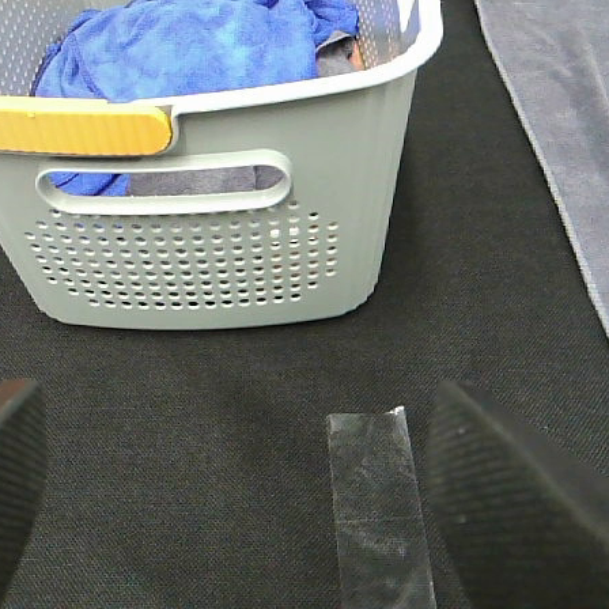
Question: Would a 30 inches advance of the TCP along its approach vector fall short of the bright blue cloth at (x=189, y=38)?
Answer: Nope.

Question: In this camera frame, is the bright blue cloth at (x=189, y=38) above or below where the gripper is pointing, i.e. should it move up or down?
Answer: Up.

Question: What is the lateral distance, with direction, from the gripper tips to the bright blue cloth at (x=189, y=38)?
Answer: Left 1.2 inches.

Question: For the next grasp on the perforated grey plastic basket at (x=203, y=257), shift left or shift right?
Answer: Left.

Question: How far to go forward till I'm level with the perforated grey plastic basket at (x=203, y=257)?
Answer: 9.4 inches.

